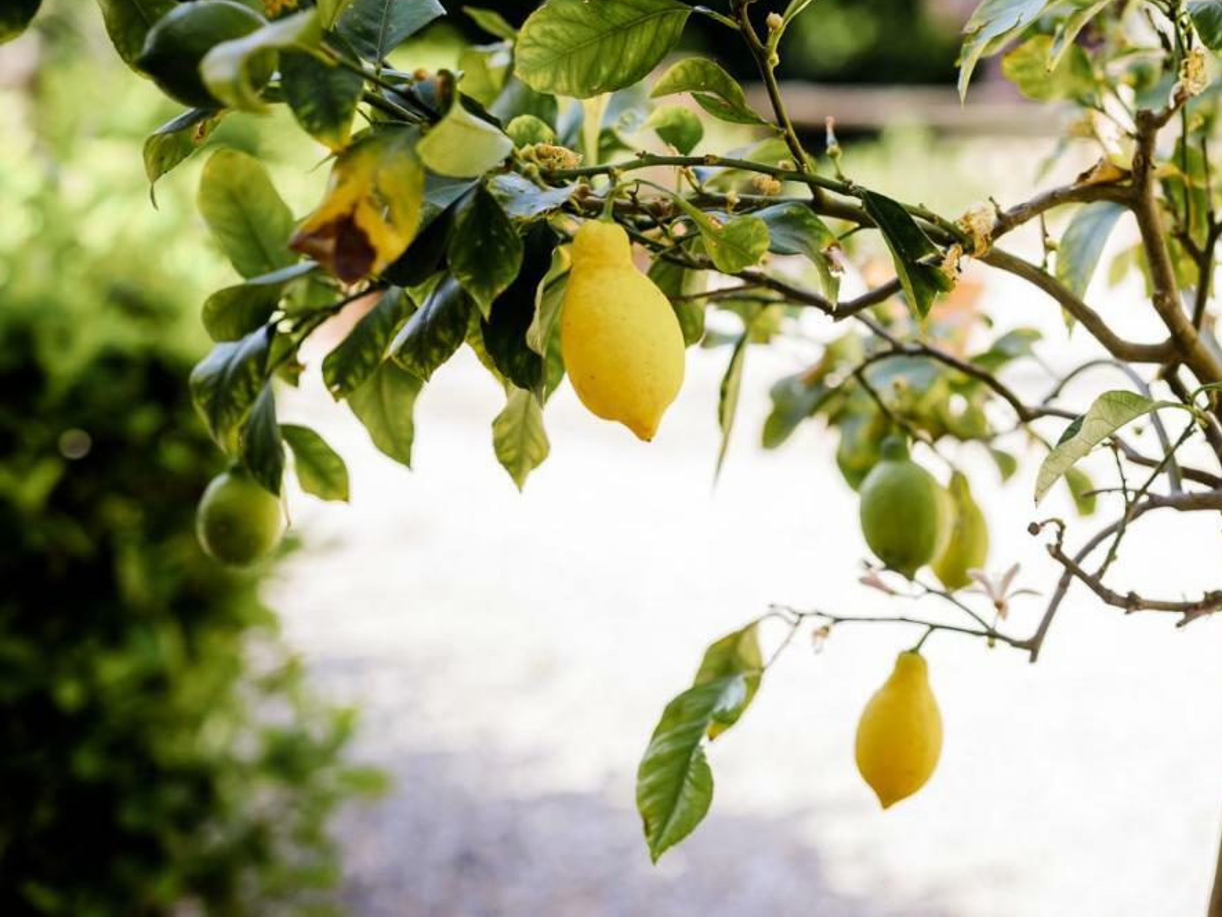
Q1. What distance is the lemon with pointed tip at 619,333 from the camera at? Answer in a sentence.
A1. That's 97.6 centimetres.

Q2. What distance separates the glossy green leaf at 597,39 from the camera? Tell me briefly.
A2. Depth: 102.1 centimetres.

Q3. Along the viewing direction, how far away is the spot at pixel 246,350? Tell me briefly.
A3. 106.9 centimetres from the camera.

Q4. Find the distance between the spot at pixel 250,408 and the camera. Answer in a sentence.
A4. The spot at pixel 250,408 sits about 108.1 centimetres away.

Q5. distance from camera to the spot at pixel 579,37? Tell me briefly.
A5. About 101.5 centimetres from the camera.

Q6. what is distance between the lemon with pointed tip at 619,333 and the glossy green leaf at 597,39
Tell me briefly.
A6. Somewhere around 14.1 centimetres.

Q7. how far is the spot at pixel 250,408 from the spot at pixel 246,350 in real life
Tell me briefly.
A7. roughly 3.0 centimetres

